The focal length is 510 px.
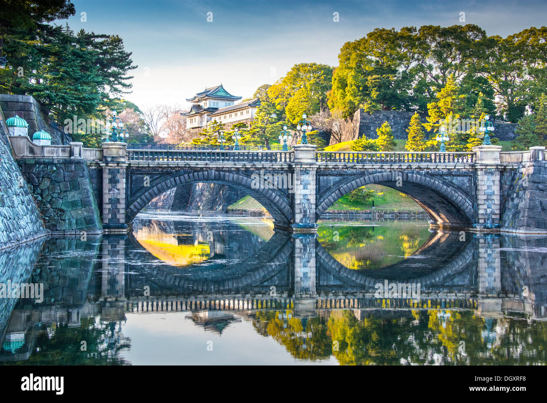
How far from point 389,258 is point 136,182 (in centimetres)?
1968

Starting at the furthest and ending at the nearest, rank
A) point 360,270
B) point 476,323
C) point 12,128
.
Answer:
point 12,128 > point 360,270 > point 476,323

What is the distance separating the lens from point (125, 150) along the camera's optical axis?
35.7 m

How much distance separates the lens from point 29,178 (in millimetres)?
31781

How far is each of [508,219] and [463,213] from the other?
317 centimetres

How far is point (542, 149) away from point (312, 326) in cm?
3222

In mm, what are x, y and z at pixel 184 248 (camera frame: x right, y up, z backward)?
(-4973, -2622, -28609)

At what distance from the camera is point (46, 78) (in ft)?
139

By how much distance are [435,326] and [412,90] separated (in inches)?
2630

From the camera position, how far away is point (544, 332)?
36.8ft

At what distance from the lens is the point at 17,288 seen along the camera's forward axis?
15.1 m

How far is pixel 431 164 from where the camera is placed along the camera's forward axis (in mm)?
38625

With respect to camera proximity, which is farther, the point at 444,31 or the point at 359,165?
the point at 444,31

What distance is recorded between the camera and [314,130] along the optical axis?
72312 mm

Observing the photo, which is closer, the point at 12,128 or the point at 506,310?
the point at 506,310

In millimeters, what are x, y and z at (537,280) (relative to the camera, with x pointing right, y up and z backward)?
(9056, -2716, -17531)

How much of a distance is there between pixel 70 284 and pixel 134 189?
20369 millimetres

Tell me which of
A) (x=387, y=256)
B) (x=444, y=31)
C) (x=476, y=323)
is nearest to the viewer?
(x=476, y=323)

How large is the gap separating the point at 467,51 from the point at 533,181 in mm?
40491

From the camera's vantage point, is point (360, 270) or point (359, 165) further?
point (359, 165)

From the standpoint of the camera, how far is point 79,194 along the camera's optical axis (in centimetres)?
3234

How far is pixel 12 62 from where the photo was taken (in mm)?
40969

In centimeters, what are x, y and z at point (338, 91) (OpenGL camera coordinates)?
(944, 1608, -7481)
